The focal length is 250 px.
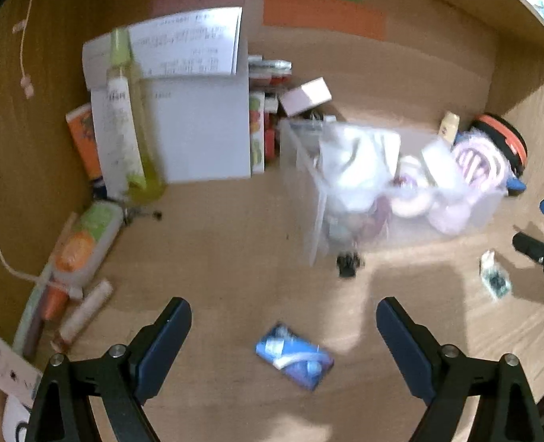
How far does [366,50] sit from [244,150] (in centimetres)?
28.4

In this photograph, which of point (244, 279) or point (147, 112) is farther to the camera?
point (147, 112)

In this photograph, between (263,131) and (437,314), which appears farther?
(263,131)

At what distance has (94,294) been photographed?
0.162 metres

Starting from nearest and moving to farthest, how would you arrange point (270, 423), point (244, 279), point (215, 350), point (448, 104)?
1. point (270, 423)
2. point (215, 350)
3. point (244, 279)
4. point (448, 104)

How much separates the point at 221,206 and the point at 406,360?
24.0 cm

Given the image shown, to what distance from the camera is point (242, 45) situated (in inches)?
8.14

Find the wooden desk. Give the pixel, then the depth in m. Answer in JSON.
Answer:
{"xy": [224, 254], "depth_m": 0.219}

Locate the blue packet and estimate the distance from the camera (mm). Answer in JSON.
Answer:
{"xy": [294, 356], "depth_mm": 139}

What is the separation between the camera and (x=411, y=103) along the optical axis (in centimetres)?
38.7

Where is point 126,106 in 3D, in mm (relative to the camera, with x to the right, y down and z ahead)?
(-155, -122, 205)

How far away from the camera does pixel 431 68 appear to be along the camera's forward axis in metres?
0.334

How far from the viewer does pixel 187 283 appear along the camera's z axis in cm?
19.4

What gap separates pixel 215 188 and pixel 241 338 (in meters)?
0.198

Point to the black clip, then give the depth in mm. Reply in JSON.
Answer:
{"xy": [348, 264], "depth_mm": 194}

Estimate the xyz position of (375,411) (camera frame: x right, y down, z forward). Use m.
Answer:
(0.065, 0.122, 0.111)

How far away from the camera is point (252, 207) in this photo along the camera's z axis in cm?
27.3

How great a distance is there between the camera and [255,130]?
30.1 cm

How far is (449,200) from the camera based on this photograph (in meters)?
0.187

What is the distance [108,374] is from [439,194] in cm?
24.6
